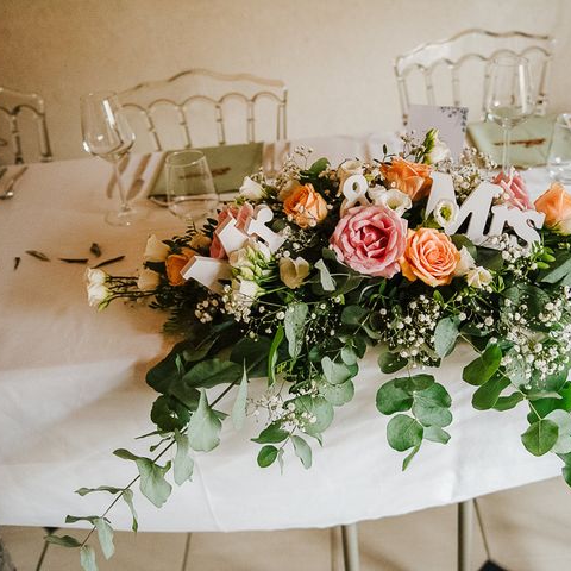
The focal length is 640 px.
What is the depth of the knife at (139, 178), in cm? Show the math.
Opposite edges: (146, 154), (132, 198)
True size across the line of sight ~ 12.1 cm
Size in pixels = sqrt((146 - 132)**2 + (198 - 154)**2) = 46 px
Depth = focal length * true size / size in pixels = 640 * 12.1 / 46 = 168.3 cm
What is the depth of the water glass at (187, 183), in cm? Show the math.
Opposite edges: (191, 149), (191, 225)
True size across the line of sight ~ 16.2 cm
Size in pixels = 225 - 149 = 76 px
Depth = focal length * true size / size in pixels = 640 * 16.2 / 76 = 136.4 cm
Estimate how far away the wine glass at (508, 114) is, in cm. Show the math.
Opposite edges: (505, 50), (505, 170)
True size across the line of sight ~ 26.8 cm
Size in pixels = 170 - 50 = 120 px
Depth = focal length * true size / size in pixels = 640 * 26.8 / 120 = 142.9 cm
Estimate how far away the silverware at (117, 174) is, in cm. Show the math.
Opposite edges: (120, 155), (115, 195)
True size across the line of sight ~ 10.5 cm
Size in pixels = sqrt((120 - 115)**2 + (195 - 155)**2) = 40 px
Depth = focal length * true size / size in pixels = 640 * 10.5 / 40 = 168.0 cm
